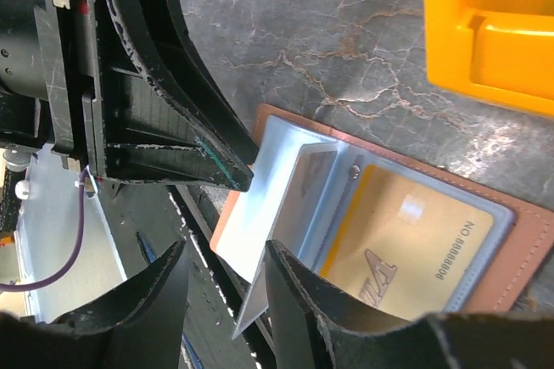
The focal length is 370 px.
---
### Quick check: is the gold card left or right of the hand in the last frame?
right

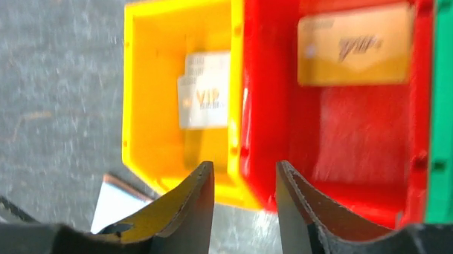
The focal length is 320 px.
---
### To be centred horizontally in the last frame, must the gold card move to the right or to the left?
left

